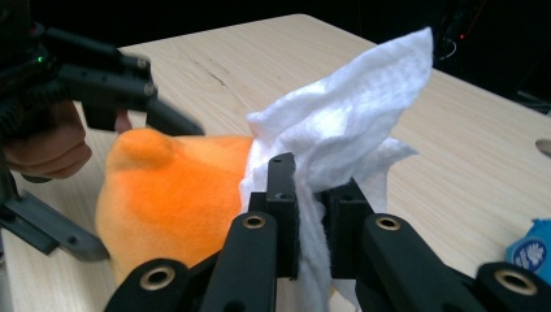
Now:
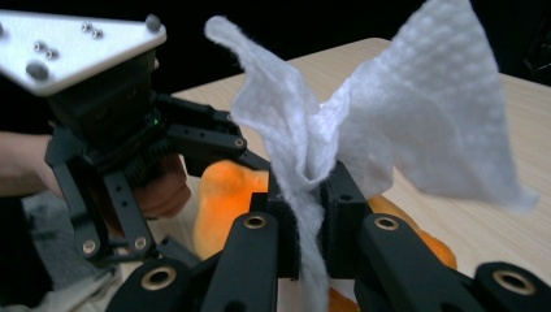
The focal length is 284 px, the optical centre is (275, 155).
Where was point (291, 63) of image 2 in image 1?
[216, 31]
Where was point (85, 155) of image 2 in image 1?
out of view
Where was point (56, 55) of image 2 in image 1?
out of view
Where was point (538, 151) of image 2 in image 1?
[427, 124]
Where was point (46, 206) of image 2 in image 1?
out of view
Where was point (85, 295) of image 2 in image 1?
out of view
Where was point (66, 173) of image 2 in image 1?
out of view
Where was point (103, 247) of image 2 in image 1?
out of view
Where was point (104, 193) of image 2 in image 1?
out of view
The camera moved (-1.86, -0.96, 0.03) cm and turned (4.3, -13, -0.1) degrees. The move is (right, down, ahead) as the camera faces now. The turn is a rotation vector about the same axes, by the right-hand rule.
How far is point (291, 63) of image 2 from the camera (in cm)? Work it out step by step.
Match in image 1: (216, 31)
Lens distortion: small
Without the rotation = (216, 31) rotated by (-4.3, 13, 0.1) degrees = (282, 58)
Parallax in x = 282 − 291 = -9 px, too small to triangulate
Depth by eye ≈ 57.5 cm
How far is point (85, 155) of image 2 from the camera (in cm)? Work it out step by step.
Match in image 1: out of view, so can't triangulate
Depth by eye ≈ 14.9 cm
